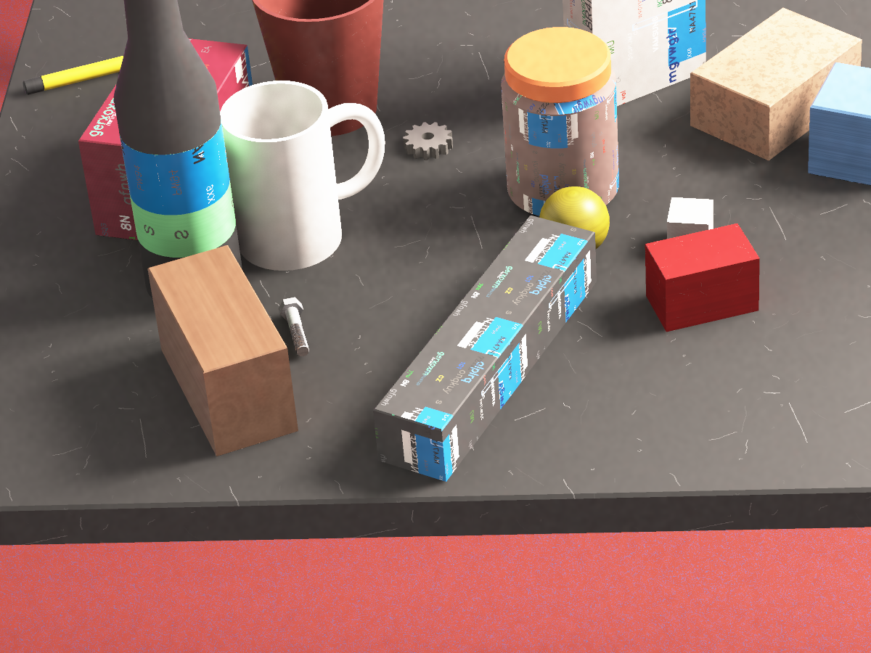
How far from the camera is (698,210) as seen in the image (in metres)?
1.595

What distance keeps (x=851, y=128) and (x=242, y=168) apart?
376 millimetres

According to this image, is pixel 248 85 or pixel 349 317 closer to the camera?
pixel 349 317

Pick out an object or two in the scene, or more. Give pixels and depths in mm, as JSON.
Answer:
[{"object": "jar", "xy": [559, 116], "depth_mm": 1582}, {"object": "bolt", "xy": [295, 323], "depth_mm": 1561}]

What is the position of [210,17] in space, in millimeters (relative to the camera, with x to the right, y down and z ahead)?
(-158, -217, 1849)

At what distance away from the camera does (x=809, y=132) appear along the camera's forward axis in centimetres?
163.8

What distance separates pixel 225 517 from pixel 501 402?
0.559 ft

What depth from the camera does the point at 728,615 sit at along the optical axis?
254.5 centimetres

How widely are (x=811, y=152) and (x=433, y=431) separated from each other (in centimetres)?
35.6

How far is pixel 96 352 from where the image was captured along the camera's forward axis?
156.8 centimetres

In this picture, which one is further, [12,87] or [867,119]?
[12,87]

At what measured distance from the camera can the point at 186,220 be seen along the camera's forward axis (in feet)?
5.092

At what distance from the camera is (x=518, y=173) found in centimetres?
162.5

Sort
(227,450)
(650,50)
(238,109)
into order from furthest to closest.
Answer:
1. (650,50)
2. (238,109)
3. (227,450)

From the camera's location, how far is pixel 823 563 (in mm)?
2592

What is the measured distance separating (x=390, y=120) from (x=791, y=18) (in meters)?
0.271

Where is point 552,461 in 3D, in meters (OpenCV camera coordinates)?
(0.065, 0.075, 1.466)

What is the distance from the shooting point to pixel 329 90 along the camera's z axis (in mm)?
1698
